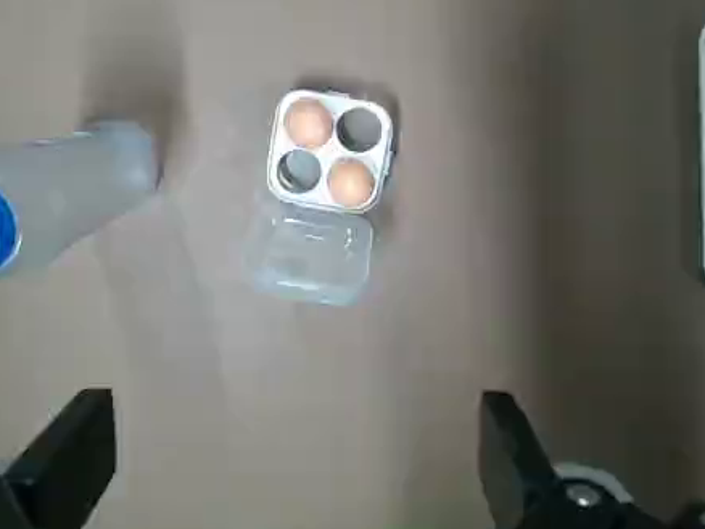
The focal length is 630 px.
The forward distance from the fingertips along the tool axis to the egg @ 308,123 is 401 mm.
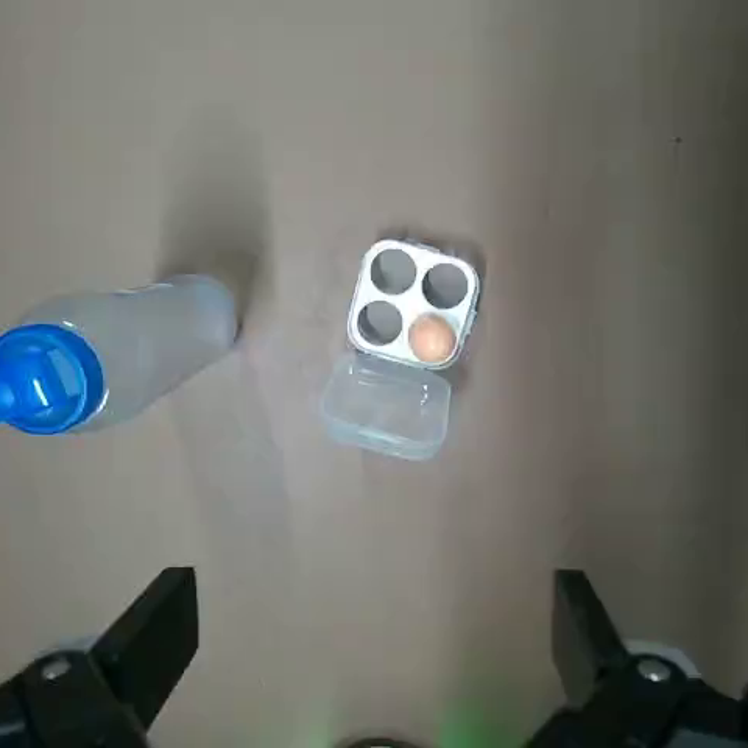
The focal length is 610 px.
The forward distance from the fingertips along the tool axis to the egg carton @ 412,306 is 394 mm.
